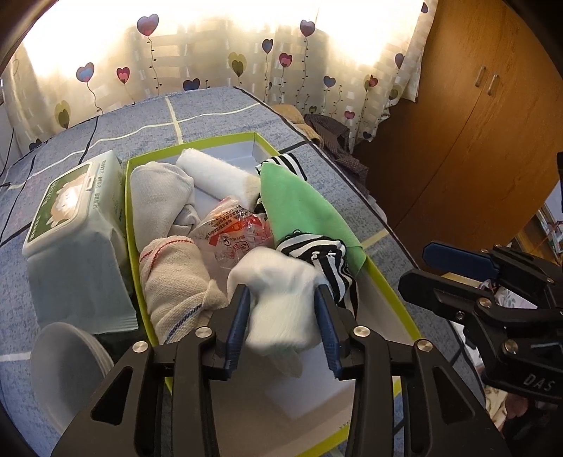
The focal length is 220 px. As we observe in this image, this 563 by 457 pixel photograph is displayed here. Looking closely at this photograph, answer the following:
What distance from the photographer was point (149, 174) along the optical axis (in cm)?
14.4

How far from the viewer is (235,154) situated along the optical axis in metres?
0.239

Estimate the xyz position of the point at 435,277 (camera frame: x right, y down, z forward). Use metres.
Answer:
(0.077, 0.021, 0.086)

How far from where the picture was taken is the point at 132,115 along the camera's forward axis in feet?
0.978

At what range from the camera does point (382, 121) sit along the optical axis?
746 millimetres

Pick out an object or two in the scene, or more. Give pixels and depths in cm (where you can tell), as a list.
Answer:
- grey cloth (158, 200): 13.2 cm
- white roll (218, 172): 18.8 cm
- beige cloth roll (172, 277): 10.4 cm
- plastic packet (236, 231): 14.5 cm
- white sock (278, 302): 10.4 cm
- wooden wardrobe (475, 123)

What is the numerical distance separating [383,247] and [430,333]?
100 millimetres

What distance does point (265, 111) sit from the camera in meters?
0.327

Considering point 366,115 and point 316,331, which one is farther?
point 366,115

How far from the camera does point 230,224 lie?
0.145m

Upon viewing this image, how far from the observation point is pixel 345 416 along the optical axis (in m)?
0.106

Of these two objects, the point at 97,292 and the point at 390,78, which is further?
the point at 390,78

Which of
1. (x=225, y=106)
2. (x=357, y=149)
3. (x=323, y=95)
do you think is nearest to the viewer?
(x=225, y=106)

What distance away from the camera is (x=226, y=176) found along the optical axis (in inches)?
7.33

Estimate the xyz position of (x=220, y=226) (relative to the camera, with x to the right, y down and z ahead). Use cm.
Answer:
(-4.0, -0.7, 14.4)

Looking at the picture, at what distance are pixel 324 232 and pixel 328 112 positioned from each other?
77.4cm

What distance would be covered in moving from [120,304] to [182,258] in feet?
0.159

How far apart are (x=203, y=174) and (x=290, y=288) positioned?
5.35 inches
